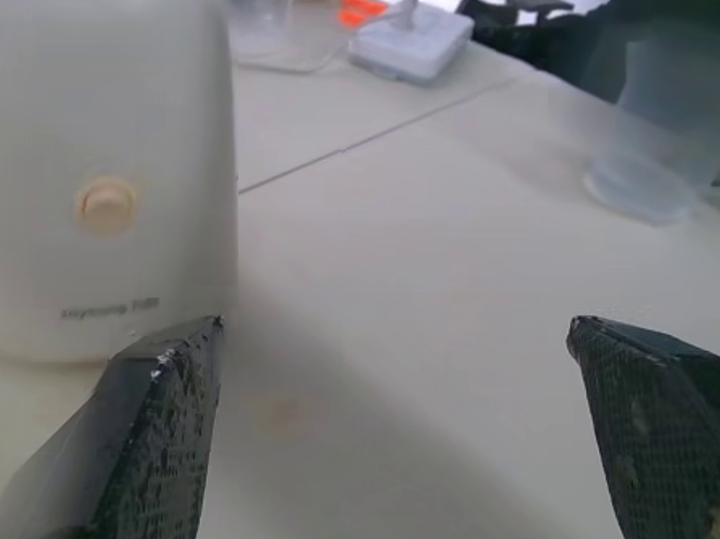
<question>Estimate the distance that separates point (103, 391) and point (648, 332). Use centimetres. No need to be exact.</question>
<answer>Approximately 7 centimetres.</answer>
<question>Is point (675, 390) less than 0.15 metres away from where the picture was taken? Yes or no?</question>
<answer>yes</answer>
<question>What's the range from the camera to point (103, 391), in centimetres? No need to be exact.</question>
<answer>Approximately 7 centimetres.</answer>
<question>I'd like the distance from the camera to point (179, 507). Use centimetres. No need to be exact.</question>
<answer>7 centimetres.</answer>
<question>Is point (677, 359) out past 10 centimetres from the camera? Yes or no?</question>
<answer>no</answer>
